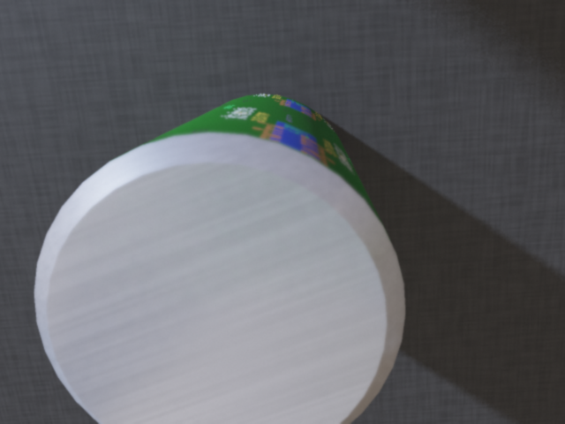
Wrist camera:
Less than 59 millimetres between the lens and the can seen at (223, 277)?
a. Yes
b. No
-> b. No
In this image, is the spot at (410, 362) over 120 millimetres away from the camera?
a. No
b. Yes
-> b. Yes
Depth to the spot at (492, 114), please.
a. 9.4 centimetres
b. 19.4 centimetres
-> b. 19.4 centimetres
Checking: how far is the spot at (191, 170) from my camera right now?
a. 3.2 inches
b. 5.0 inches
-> a. 3.2 inches
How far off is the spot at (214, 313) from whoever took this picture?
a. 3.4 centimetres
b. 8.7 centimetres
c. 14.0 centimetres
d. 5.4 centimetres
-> b. 8.7 centimetres
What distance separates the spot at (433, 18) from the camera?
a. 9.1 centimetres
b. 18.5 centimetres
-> b. 18.5 centimetres
